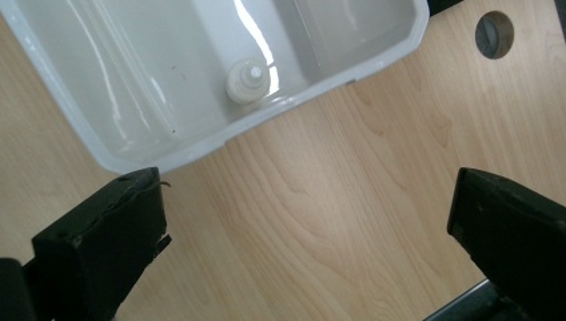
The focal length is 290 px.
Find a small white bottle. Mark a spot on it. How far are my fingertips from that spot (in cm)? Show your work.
Where the fingertips would meet: at (305, 177), depth: about 11.2 cm
Small white bottle: at (248, 82), depth: about 25.0 cm
Ahead = object depth - fingertip depth = 25.0 - 11.2 = 13.8 cm
Right of the fingertips: about -3.8 cm
Down from the fingertips: about -7.3 cm
Straight-line distance = sqrt(ahead^2 + right^2 + down^2) = sqrt(13.8^2 + (-3.8)^2 + (-7.3)^2) = 16.1 cm
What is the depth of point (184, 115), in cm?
24.8
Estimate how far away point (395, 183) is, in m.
0.298
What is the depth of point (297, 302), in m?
0.288
